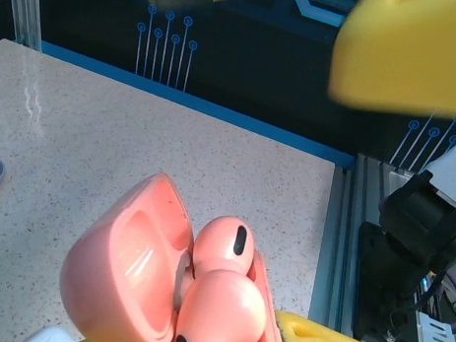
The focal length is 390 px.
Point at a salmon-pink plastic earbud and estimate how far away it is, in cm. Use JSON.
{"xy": [225, 244], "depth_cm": 8.8}
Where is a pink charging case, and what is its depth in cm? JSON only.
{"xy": [117, 280], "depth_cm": 5.2}
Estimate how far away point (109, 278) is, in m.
0.052
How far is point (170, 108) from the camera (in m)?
0.704
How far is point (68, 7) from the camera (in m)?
0.770
